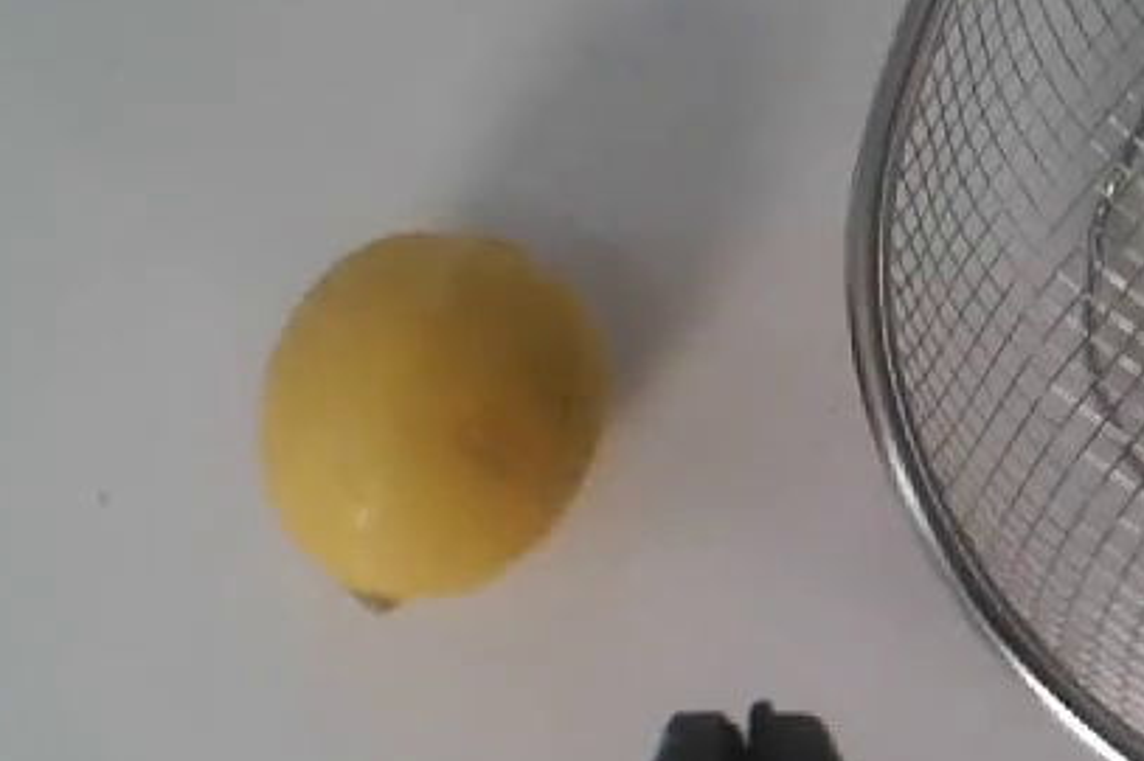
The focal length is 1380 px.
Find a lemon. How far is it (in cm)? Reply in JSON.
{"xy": [439, 383], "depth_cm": 22.7}
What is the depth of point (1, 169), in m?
0.295
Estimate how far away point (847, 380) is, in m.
0.279
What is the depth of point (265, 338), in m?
0.286
